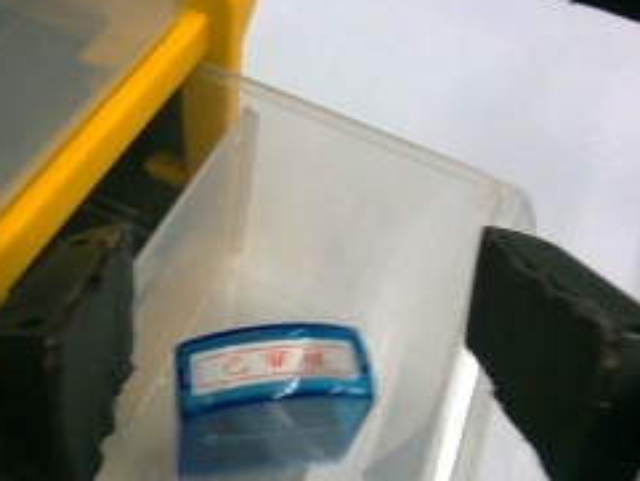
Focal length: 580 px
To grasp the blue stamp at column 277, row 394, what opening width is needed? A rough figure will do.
5 cm
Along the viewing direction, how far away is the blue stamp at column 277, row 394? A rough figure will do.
13 cm
